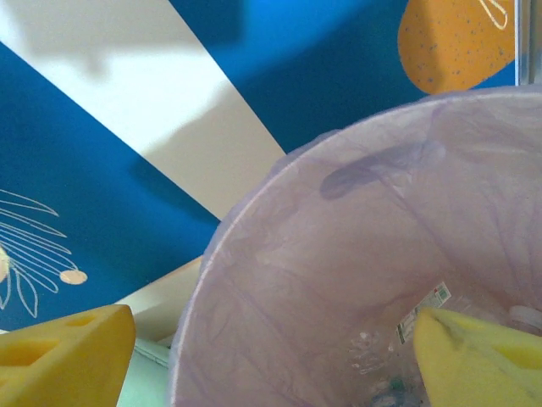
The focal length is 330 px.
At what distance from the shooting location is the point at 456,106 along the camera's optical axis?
7.31 inches

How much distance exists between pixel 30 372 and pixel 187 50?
0.274 metres

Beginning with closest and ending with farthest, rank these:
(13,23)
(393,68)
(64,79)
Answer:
(13,23)
(64,79)
(393,68)

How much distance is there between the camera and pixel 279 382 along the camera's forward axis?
0.248 meters

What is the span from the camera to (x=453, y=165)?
0.716 ft

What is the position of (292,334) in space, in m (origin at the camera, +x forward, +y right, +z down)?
(0.266, 0.019, 0.105)

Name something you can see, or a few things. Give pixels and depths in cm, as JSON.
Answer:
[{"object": "bottle", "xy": [439, 298], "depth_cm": 32.5}]

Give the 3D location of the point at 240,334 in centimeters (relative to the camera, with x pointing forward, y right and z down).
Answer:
(22.4, -1.9, 8.8)

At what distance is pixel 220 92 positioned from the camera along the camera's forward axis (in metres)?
0.312

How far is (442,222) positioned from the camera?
26.4cm

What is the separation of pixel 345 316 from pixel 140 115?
27.5cm

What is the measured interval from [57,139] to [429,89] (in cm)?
37.9

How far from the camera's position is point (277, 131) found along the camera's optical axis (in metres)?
0.353

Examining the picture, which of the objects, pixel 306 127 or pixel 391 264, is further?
pixel 306 127

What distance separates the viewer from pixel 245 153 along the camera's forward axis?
0.365 meters

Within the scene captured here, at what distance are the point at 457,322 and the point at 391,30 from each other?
29.3 cm

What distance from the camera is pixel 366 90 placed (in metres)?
0.336

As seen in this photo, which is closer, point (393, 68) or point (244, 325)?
point (244, 325)
